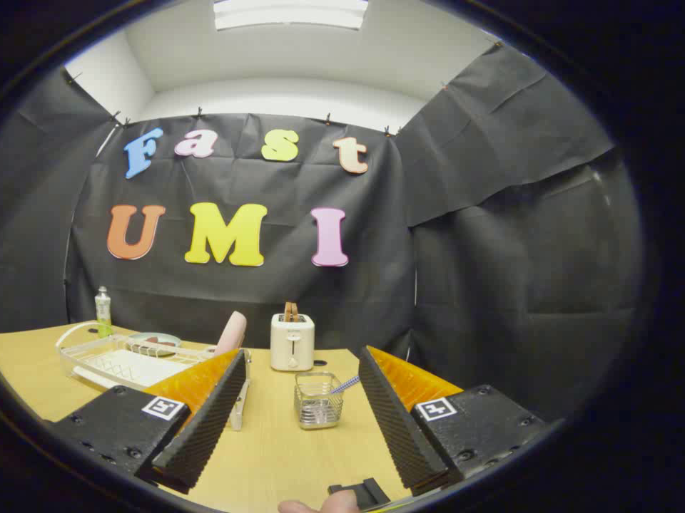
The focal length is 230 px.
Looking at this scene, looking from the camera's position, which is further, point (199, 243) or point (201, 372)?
point (199, 243)

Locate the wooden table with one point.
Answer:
(271, 456)

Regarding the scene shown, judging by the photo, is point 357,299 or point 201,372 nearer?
point 201,372

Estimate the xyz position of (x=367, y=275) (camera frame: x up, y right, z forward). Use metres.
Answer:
(-0.097, 0.117, 1.042)

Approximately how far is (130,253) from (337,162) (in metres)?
1.114

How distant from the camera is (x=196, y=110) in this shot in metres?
0.858

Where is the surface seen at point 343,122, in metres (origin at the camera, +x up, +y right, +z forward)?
(0.925, 0.044, 1.157)

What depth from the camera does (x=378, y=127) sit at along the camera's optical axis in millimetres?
1233

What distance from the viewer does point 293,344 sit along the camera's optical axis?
0.556 m

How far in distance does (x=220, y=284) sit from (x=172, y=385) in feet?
2.778

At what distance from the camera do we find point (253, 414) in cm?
29.4

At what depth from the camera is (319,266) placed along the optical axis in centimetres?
97.0

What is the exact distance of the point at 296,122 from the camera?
41.71 inches

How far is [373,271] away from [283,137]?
90.4 cm

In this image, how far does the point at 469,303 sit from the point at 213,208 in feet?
3.658

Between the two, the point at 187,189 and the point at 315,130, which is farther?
the point at 315,130

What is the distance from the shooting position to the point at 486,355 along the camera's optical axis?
611mm

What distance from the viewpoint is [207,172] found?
84.7 cm
